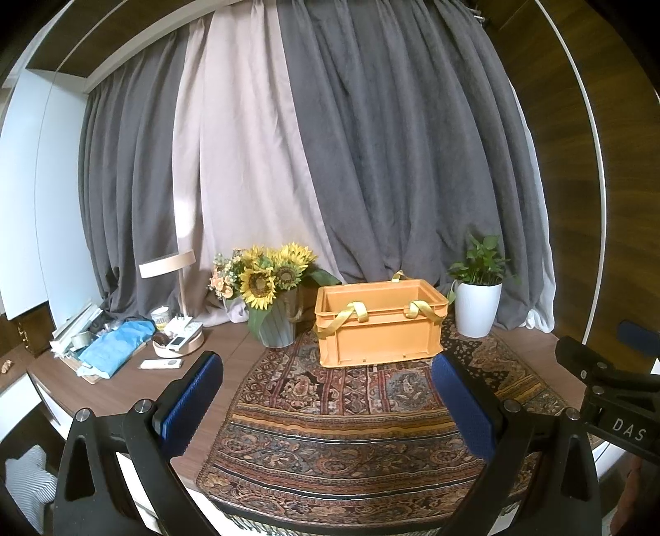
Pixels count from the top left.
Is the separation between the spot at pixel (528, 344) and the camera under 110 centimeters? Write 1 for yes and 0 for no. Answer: 1
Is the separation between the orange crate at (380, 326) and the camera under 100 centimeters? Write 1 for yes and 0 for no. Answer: 1
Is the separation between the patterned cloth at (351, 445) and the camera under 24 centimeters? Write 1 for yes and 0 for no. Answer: 0
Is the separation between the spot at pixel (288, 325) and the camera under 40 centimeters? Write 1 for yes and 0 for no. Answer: 0
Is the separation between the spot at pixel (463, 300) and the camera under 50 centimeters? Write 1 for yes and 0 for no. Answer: 0
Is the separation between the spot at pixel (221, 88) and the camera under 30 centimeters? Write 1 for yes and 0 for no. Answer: 0
